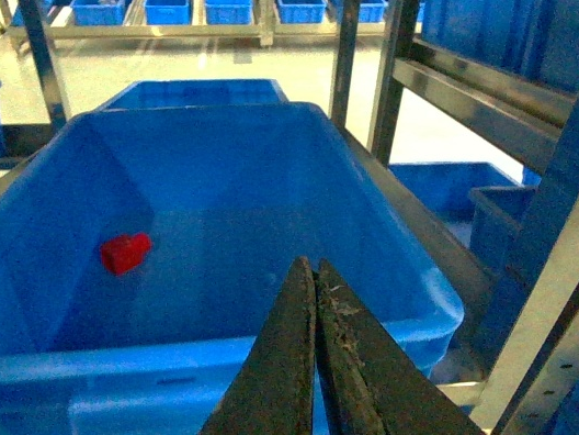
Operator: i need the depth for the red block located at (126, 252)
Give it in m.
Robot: 0.531 m, roughly.
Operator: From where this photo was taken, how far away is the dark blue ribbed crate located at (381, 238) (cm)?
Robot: Somewhere near 34.4 cm.
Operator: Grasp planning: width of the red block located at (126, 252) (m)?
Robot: It's about 0.043 m across.
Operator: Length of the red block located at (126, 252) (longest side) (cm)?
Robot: It's about 6.4 cm long.
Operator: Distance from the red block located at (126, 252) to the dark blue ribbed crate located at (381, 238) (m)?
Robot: Looks like 0.321 m.
